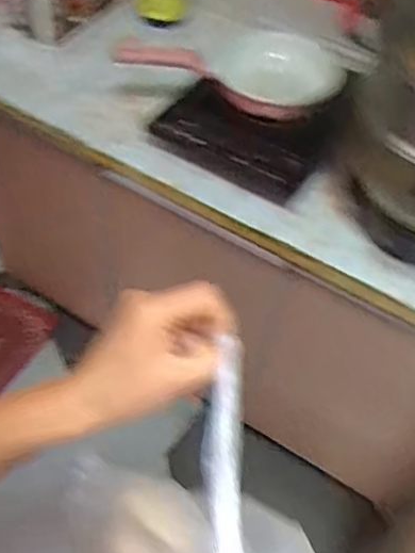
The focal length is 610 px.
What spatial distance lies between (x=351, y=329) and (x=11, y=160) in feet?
2.57

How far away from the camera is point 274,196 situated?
1033mm

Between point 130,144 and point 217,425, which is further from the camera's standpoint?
point 130,144

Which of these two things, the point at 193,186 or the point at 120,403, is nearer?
the point at 120,403

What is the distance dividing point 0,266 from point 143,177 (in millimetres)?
825

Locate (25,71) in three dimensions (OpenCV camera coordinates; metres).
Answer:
(-0.338, -0.376, 1.146)

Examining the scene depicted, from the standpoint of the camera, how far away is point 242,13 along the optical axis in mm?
1317

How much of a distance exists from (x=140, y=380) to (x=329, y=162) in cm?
71.8

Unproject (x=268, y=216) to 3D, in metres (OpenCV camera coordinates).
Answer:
(0.101, -0.098, 1.030)

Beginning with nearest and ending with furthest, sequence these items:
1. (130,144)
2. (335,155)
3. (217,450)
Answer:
(217,450), (335,155), (130,144)

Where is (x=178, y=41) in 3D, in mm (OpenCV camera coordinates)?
(-60, -474, 1274)

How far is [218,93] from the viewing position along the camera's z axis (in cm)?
103.3

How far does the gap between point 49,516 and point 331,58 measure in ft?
3.46

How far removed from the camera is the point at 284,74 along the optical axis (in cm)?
114.6

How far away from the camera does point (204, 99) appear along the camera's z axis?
3.504 feet

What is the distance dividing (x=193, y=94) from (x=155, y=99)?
8.6 centimetres

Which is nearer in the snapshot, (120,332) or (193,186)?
(120,332)

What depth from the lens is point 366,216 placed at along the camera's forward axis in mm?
952

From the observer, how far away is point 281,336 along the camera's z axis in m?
1.29

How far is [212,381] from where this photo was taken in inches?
13.55

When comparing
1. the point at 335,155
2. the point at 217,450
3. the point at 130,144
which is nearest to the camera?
the point at 217,450

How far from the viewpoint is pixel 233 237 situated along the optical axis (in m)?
1.02

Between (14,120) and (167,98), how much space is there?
28.9cm
